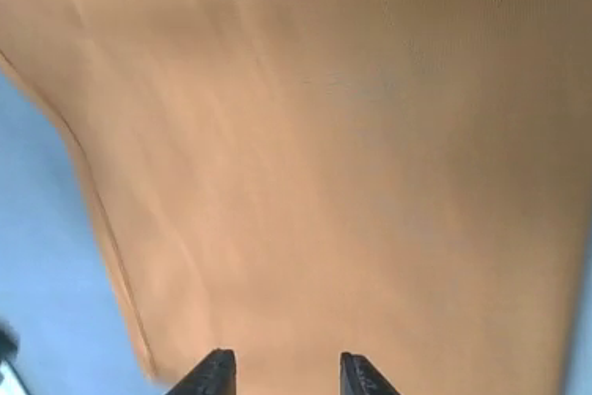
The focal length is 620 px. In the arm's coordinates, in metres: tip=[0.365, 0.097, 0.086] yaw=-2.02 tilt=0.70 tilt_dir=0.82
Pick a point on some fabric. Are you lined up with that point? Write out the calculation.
Fabric: pixel (334, 129)
Where the gripper would land if lowered vertically: (437, 232)
Gap right in the image ≈ -0.040 m
Gap up in the image ≈ 0.024 m
Image right, in the arm's axes = (cos(yaw), sin(yaw)) = (cos(-2.02), sin(-2.02)) = (-0.434, -0.901)
Image up, in the arm's axes = (-sin(yaw), cos(yaw)) = (0.901, -0.434)
Move = gap right · image right + gap up · image up = -0.040 · (-0.434, -0.901) + 0.024 · (0.901, -0.434) = (0.039, 0.026) m
Target = tip + move = (0.365, 0.097) + (0.039, 0.026) = (0.404, 0.123) m
Distance to move = √(0.039² + 0.026²) = 0.047 m
Lined up (within 0.02 m)? 0.047 ≥ 0.02, so no
